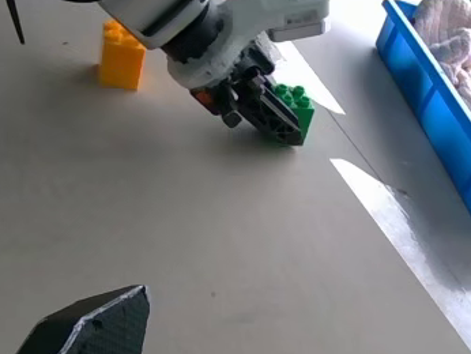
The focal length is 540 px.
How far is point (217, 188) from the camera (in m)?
0.376
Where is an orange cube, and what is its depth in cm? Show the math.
Location: (121, 55)
Edge pixels: (101, 53), (144, 57)
Apparent size = √((144 − 101)² + (57 − 53)²) = 43 px
Real size ≈ 3.0 cm
Depth = focal length × real size ÷ apparent size = 540 × 3.0 ÷ 43 = 37.7 cm
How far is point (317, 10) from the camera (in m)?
0.362
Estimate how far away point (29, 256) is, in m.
0.289
